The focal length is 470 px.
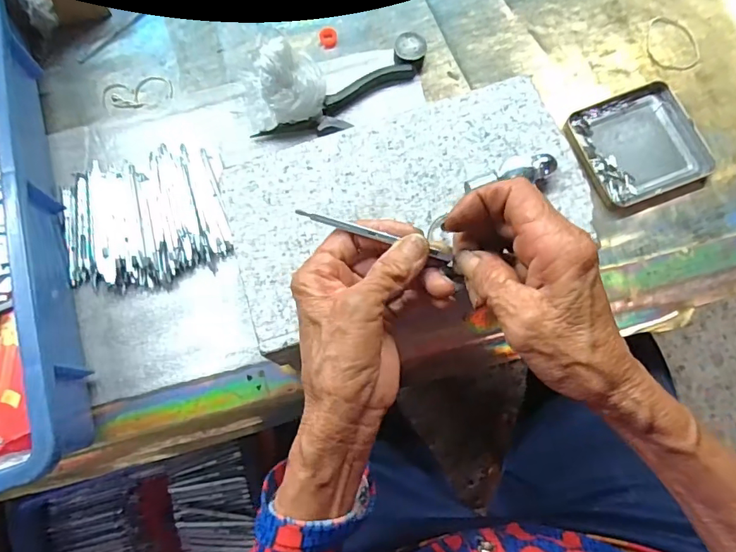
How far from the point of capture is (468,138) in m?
0.344

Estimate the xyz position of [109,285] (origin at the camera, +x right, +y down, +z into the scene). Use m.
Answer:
(-0.219, 0.008, 0.400)

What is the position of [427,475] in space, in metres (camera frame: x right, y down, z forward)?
(0.056, 0.186, 0.442)

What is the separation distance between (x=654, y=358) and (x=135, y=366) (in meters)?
0.490

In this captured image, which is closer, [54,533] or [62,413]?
[62,413]

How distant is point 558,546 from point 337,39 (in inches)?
18.44

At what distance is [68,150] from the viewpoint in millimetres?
451

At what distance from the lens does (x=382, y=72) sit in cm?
45.0

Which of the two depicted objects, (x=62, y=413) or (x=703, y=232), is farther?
(x=703, y=232)

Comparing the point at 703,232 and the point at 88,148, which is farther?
the point at 88,148

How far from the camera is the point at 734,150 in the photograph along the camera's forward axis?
0.419 metres

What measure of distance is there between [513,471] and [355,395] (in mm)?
284

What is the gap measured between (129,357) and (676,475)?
0.380 meters

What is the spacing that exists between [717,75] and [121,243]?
21.96 inches

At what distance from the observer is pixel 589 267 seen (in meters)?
0.211

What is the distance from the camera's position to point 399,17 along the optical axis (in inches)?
18.70

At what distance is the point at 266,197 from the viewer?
33.8cm

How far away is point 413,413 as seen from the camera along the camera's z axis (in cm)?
87.3

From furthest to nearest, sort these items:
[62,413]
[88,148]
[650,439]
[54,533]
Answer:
[54,533] > [88,148] > [62,413] > [650,439]

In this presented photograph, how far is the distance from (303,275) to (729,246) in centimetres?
36.7

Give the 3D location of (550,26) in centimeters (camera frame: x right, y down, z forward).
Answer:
(17.9, -24.5, 46.4)

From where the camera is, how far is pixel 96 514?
0.583m

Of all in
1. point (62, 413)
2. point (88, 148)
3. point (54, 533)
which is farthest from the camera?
point (54, 533)
